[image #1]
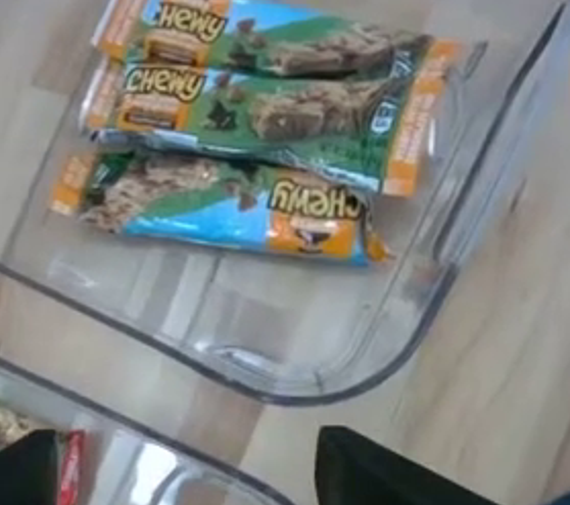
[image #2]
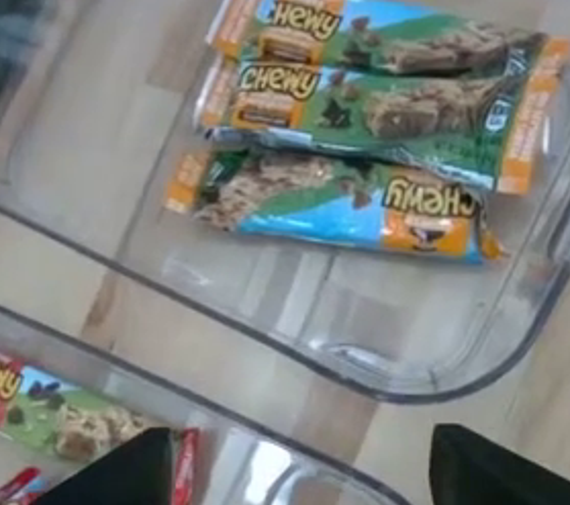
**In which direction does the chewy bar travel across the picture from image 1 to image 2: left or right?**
right

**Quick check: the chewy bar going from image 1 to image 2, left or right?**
right

